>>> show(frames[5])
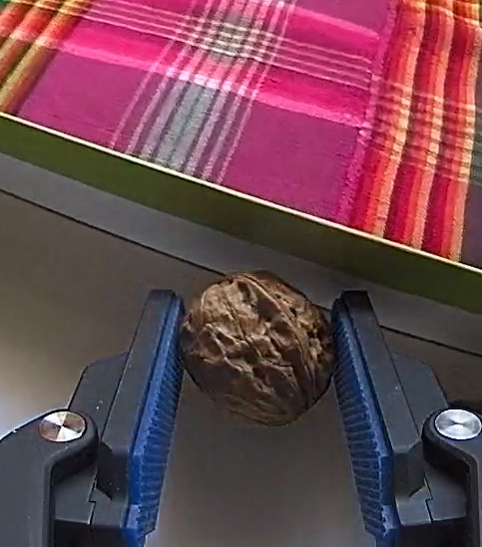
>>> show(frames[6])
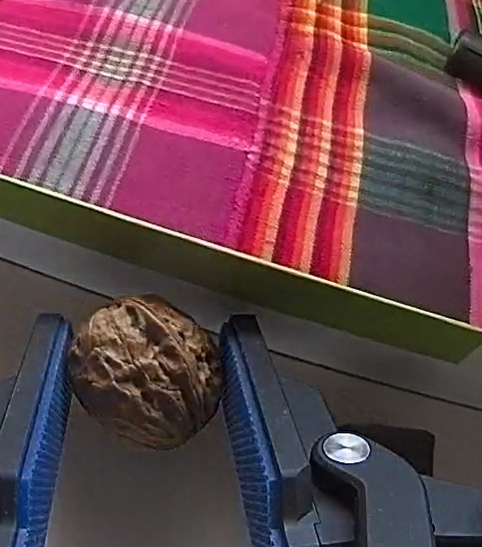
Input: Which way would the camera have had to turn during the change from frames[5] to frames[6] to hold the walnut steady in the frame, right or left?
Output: Left
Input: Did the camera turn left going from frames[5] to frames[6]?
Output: No
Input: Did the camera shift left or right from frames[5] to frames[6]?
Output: Right
